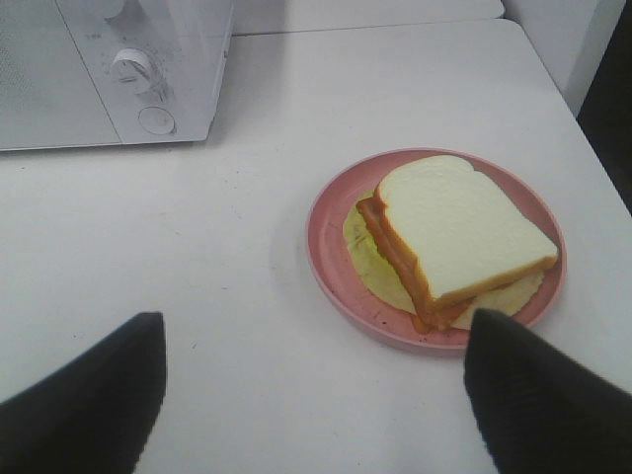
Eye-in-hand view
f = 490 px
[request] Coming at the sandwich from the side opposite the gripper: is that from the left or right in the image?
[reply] right
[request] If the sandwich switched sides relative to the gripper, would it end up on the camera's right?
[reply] no
